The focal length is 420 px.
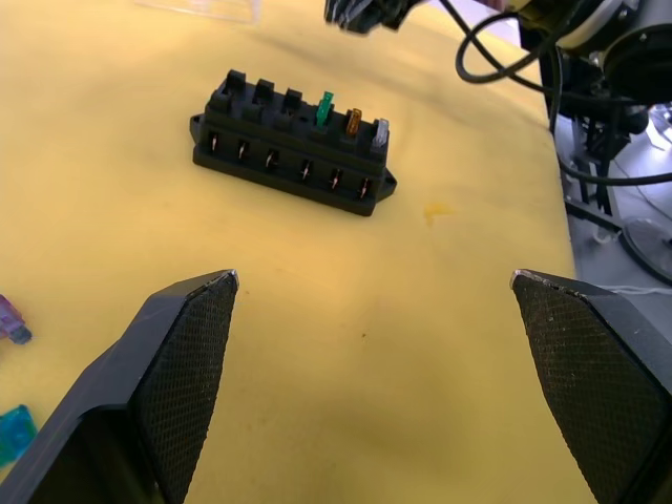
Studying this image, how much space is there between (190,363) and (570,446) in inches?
2.88

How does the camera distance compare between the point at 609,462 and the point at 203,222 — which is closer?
the point at 609,462

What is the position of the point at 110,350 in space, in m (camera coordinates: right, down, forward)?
(-0.036, 0.016, 0.066)

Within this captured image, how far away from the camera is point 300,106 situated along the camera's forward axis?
0.707 feet

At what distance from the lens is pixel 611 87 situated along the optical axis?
0.310m

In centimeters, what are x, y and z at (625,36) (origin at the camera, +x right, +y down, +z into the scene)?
(20.1, -14.8, 28.2)

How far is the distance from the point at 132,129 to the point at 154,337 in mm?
186

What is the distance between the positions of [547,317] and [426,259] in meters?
0.123

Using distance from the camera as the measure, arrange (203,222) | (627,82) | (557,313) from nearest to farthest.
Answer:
1. (557,313)
2. (203,222)
3. (627,82)

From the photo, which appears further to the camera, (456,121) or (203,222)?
(456,121)

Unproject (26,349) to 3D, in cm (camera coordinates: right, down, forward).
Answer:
(-10.1, 3.2, 13.5)

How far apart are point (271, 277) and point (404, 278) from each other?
64mm

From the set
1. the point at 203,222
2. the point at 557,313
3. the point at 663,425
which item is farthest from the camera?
the point at 203,222

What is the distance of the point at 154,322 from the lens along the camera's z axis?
2.76 inches

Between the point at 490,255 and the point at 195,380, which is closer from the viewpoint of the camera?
the point at 195,380

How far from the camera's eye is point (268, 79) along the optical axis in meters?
0.284

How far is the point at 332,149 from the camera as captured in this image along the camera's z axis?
0.203m

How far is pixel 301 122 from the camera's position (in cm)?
20.9

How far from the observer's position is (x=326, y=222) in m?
0.209

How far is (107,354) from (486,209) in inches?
9.14

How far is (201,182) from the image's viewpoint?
20.5 centimetres

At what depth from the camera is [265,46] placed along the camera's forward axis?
0.316m

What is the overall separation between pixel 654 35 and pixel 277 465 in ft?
1.117
